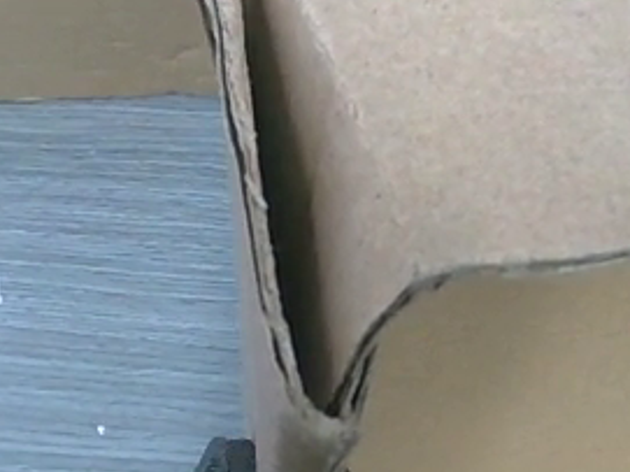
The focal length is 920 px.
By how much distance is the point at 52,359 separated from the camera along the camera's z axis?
1.051 ft

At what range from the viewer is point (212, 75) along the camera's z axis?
1.126ft

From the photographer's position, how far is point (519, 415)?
216 millimetres

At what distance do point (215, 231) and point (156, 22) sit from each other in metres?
0.073

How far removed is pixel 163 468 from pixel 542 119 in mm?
243

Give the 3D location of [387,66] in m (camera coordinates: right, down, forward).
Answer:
(0.007, -0.017, 0.094)

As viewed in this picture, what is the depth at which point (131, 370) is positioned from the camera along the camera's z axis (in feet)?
1.038

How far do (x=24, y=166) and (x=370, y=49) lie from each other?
280mm

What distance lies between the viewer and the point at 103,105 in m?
0.357

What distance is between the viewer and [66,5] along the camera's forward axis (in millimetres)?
311

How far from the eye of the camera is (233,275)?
0.326 meters

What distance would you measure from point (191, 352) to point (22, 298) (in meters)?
0.067

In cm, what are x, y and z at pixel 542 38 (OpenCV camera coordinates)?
(2.3, -2.0, 9.7)

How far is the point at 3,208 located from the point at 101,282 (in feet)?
0.164

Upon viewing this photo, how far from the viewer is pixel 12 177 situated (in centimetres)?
34.9

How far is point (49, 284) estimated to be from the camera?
331 mm

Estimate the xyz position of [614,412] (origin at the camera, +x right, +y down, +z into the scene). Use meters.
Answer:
(0.074, 0.044, 0.224)
